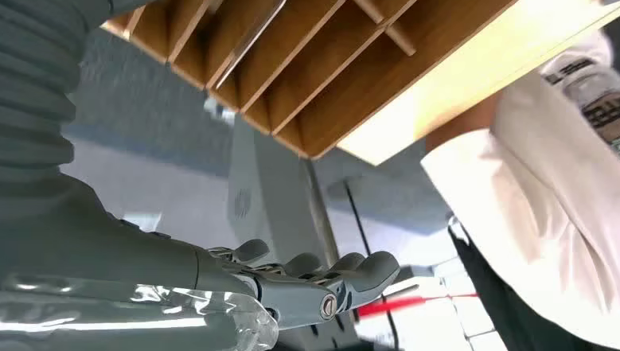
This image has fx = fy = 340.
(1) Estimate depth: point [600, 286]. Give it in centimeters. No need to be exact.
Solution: 44
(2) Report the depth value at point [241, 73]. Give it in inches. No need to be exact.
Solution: 10
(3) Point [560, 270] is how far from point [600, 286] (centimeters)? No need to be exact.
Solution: 5
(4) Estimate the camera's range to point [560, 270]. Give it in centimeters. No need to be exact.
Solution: 45
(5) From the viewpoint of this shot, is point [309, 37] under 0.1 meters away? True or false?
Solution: False.
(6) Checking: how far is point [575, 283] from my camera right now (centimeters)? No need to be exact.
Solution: 44
